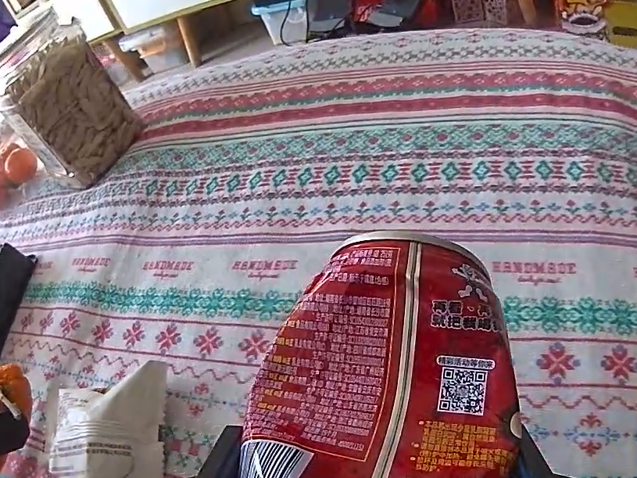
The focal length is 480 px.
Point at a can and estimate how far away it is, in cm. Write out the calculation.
Position in the image: (383, 433)
Edges: (255, 380), (518, 446)
Apparent span = √((518 - 255)² + (446 - 380)²) = 271 px
Physical span ≈ 6.1 cm
Distance = focal length · physical span / apparent span = 480 · 6.1 / 271 = 10.8 cm
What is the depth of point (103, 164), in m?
0.347
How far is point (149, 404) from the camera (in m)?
0.211
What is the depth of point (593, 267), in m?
0.212
